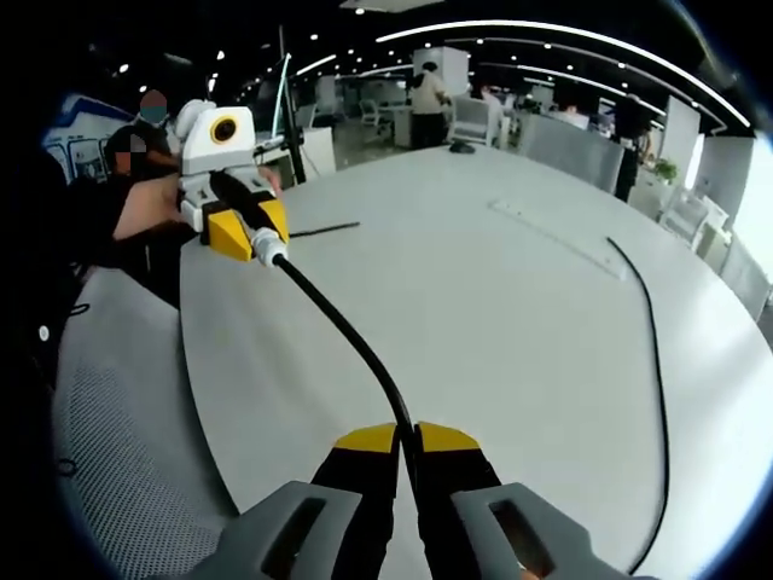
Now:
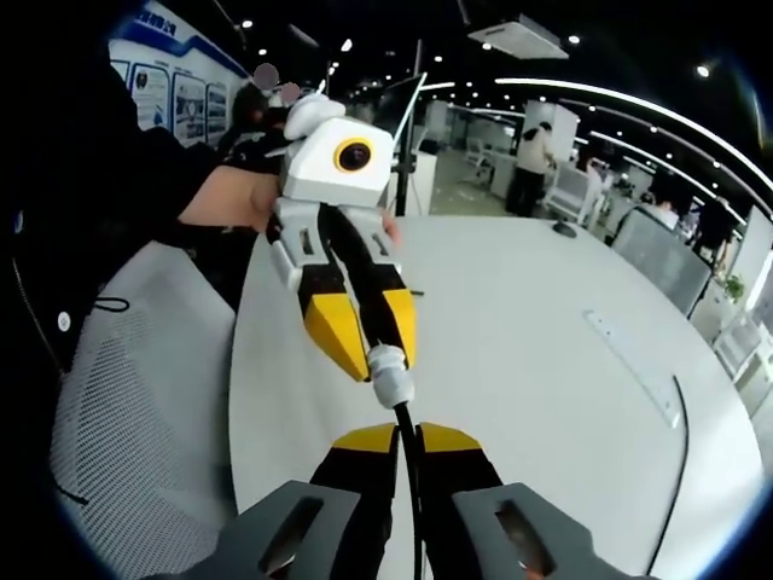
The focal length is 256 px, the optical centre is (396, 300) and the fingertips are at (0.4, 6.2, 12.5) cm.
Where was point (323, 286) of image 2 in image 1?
[215, 211]
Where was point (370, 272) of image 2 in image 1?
[249, 197]
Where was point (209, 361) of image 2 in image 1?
[165, 355]
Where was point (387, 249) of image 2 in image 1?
[261, 184]
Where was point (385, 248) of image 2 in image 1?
[260, 183]
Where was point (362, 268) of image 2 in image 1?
[244, 197]
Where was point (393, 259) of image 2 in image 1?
[267, 188]
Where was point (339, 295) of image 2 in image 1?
[227, 211]
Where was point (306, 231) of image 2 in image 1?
[202, 190]
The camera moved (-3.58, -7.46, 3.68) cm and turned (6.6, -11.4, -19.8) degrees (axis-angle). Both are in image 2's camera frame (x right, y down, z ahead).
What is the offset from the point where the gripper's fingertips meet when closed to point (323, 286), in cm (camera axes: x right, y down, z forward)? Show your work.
Same point in image 1: (215, 211)
Lens distortion: too large to triangulate
Depth by eye ~ 14.2 cm
Right of the camera ~ -4.2 cm
Down from the camera ~ -0.7 cm
From the fingertips = (right, down, depth) - fingertips = (-4.2, -0.7, 14.2) - (0.4, 6.2, 12.5) = (-4.6, -6.9, 1.7) cm
Would closing now pinch that exact spot? no
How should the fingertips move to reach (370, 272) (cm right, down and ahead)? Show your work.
Same point in image 1: (249, 197)
Lens distortion: too large to triangulate
Depth by eye ~ 16.7 cm
Right of the camera = (x - centre x) * depth / focal length = (370 - 396) * 16.7 / 256 = -1.7 cm
Down from the camera = (y - centre y) * depth / focal length = (272 - 300) * 16.7 / 256 = -1.8 cm
From the fingertips = (right, down, depth) - fingertips = (-1.7, -1.8, 16.7) - (0.4, 6.2, 12.5) = (-2.1, -8.0, 4.2) cm
Would closing now pinch that exact spot? no
